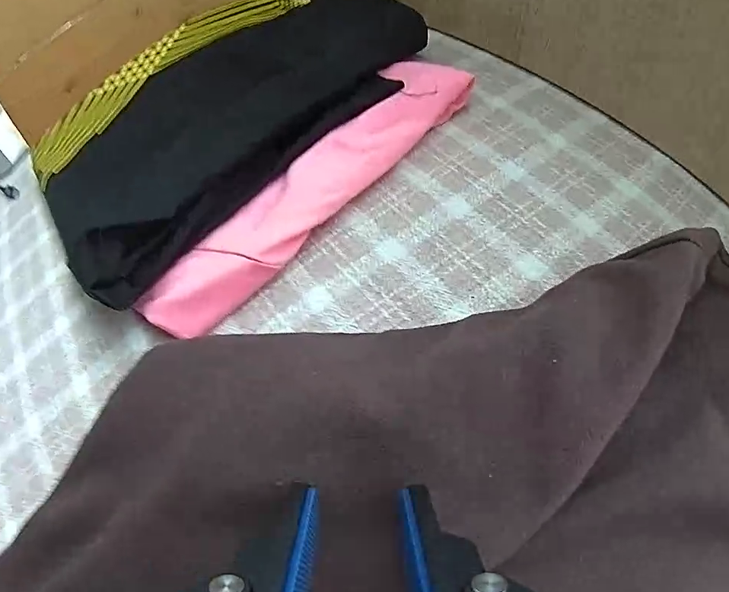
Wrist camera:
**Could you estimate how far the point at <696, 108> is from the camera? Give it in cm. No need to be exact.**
20 cm

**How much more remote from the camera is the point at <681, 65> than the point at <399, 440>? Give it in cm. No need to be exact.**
5 cm

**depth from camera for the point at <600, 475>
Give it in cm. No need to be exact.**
14 cm

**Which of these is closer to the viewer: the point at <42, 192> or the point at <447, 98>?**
the point at <447, 98>

